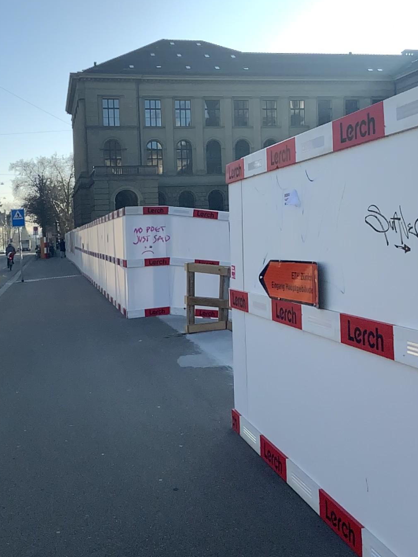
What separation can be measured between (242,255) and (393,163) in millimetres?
2169

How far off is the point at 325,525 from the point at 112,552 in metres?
1.08

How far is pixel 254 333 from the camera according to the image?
4.77 meters

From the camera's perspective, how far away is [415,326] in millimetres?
2659

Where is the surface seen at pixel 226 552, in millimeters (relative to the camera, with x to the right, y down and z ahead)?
(83, 1316, 3255)

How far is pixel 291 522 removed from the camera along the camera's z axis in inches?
140

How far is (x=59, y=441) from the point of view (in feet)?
16.0

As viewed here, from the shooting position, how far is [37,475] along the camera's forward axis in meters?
4.30

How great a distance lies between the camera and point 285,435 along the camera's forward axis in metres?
4.28

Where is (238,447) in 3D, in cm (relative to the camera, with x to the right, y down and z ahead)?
(21, 120, 476)

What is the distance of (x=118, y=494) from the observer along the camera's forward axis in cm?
399

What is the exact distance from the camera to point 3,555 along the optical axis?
3.30 m

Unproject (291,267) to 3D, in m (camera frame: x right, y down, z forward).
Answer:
(0.49, -0.06, 3.89)

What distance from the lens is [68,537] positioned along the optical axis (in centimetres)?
347

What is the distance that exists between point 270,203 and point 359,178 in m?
1.45
